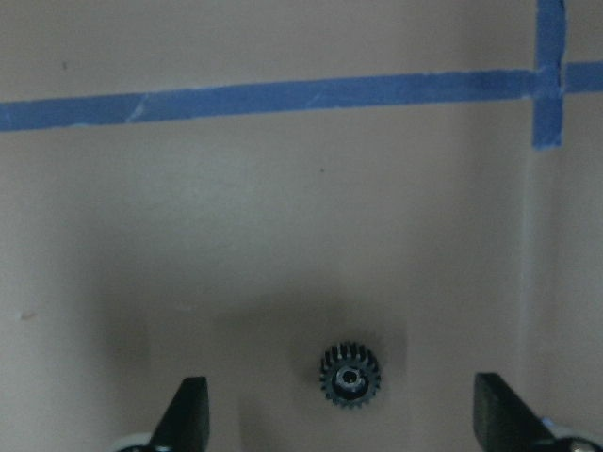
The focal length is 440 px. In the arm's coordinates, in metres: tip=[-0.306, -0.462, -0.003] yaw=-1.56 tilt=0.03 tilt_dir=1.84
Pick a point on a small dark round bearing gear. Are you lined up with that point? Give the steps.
Small dark round bearing gear: at (350, 376)
Spot straight below the gripper: (337, 384)
Gap right in the image ≈ 0.005 m
Gap up in the image ≈ 0.004 m
Image right, in the arm's axes = (cos(yaw), sin(yaw)) = (cos(-1.56), sin(-1.56)) = (0.011, -1.000)
Image up, in the arm's axes = (-sin(yaw), cos(yaw)) = (1.000, 0.011)
Move = gap right * image right + gap up * image up = 0.005 * (0.011, -1.000) + 0.004 * (1.000, 0.011) = (0.004, -0.005) m
Goal = tip + move = (-0.306, -0.462) + (0.004, -0.005) = (-0.302, -0.467) m
Length of the move = sqrt(0.004^2 + (-0.005)^2) = 0.006 m
Lined up (within 0.02 m)? 0.006 < 0.02, so yes
